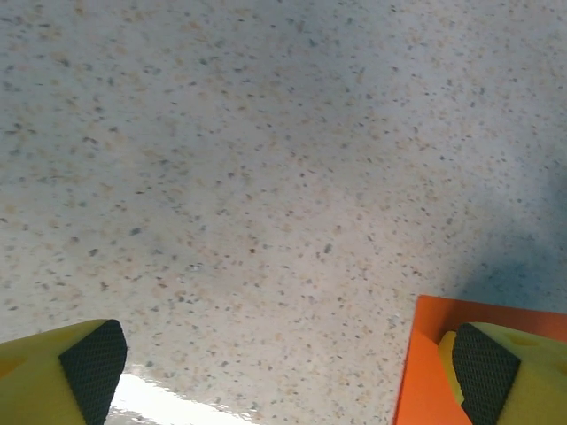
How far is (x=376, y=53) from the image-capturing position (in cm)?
18.6

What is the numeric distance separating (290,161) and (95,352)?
119 millimetres

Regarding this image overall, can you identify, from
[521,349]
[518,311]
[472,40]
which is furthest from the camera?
[518,311]

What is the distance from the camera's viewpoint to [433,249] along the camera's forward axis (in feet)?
0.688

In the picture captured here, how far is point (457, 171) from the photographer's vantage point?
0.696 feet

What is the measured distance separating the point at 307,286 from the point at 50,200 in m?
0.124

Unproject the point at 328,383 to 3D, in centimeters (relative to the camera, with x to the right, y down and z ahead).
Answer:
(2.5, 9.6, 19.1)

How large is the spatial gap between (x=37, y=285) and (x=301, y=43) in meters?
0.161

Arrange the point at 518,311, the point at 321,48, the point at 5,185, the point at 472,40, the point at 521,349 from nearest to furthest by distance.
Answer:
the point at 521,349, the point at 5,185, the point at 321,48, the point at 472,40, the point at 518,311

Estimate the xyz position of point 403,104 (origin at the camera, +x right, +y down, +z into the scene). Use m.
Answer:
(0.068, -0.061, 0.195)

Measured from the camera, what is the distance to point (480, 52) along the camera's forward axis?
21.1 centimetres

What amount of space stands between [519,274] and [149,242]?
0.242 m

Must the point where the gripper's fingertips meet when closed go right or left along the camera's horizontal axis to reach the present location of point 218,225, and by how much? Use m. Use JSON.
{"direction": "left", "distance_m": 0.032}

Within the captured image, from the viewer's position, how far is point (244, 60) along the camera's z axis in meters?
0.162

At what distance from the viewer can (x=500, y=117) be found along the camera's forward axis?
0.221 metres

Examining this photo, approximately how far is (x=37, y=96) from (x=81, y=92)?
1.5cm

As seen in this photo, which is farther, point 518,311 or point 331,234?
point 518,311

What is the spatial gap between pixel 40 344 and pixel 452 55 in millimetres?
236

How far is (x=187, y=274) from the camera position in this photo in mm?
160

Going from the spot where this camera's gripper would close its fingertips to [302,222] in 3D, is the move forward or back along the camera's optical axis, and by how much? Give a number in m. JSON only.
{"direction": "forward", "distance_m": 0.085}

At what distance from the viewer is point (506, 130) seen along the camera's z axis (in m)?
0.224

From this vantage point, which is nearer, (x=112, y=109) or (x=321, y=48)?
(x=112, y=109)

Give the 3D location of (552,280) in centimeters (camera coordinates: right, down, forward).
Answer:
(19.8, 5.0, 25.1)

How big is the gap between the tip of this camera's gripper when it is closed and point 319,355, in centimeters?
10.6

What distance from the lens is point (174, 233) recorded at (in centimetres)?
15.7

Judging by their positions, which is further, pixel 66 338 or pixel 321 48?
pixel 321 48

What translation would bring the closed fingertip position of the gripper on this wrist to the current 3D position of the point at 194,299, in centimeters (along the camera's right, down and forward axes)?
(-4.3, 0.7, 6.9)
